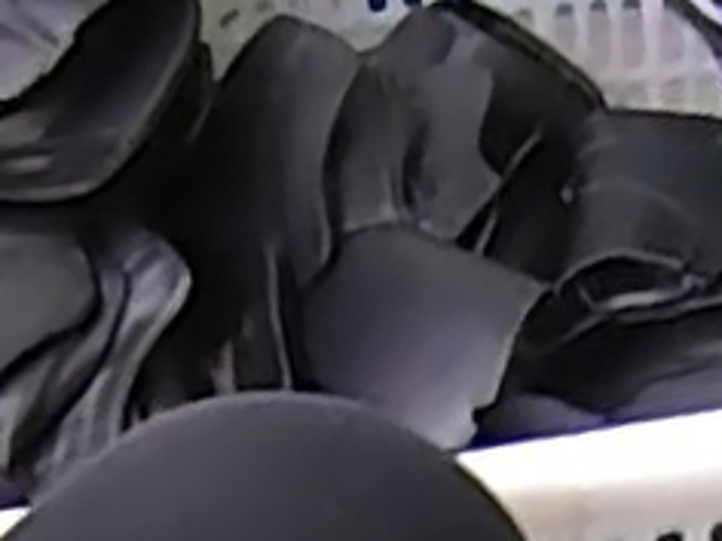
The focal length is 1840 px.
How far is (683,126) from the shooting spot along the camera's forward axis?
0.949m

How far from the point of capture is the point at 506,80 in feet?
3.066

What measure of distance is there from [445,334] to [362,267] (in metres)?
0.077

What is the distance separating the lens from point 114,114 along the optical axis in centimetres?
81.8

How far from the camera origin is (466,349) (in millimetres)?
765

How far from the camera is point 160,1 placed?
32.17 inches

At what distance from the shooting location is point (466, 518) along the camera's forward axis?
0.453 m

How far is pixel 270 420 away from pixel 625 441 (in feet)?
0.429

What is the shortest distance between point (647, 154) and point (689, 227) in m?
0.069

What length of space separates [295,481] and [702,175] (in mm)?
523

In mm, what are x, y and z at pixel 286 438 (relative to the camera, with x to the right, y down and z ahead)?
(-18, 42, 461)

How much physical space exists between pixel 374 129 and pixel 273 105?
51mm

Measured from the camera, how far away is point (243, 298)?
0.849 meters

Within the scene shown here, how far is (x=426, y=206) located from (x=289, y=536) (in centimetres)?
39.8

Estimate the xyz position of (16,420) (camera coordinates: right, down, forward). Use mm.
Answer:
(-143, 63, 792)

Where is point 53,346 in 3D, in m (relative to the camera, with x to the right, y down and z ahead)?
(-0.130, 0.032, 0.801)

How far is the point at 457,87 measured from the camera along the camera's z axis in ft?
3.016

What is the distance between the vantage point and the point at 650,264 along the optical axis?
2.799 feet
